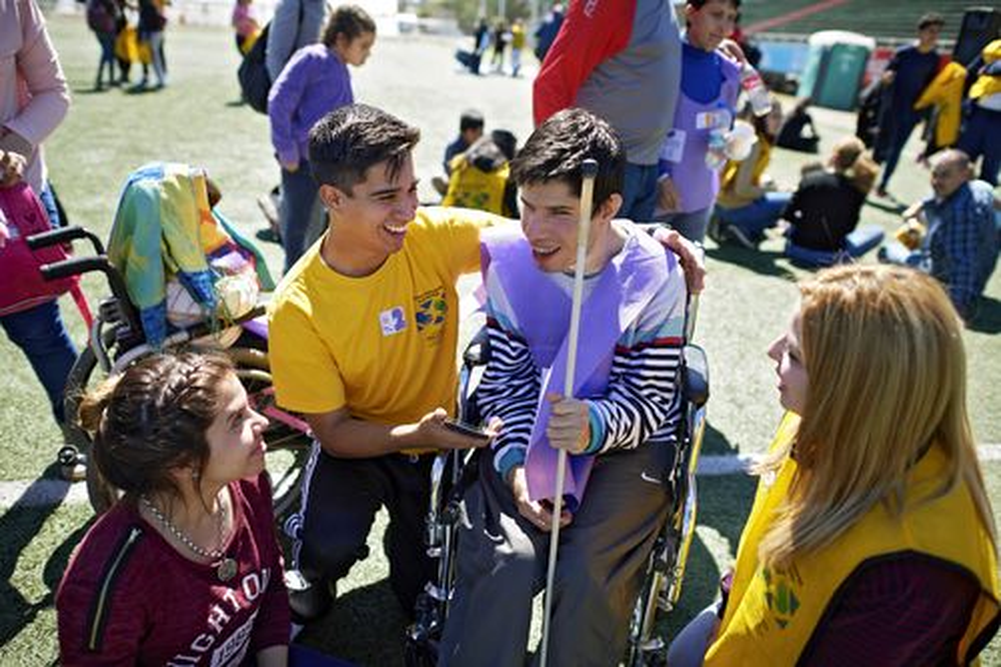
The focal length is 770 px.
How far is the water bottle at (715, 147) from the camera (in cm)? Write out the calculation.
Endpoints: (720, 129), (713, 169)
Actual span ≈ 20.3 cm
Span in the image = √((720 - 713)² + (169 - 129)²) = 41 px
Distance from the camera = focal length × actual span / span in the image = 770 × 20.3 / 41 = 381.2 cm
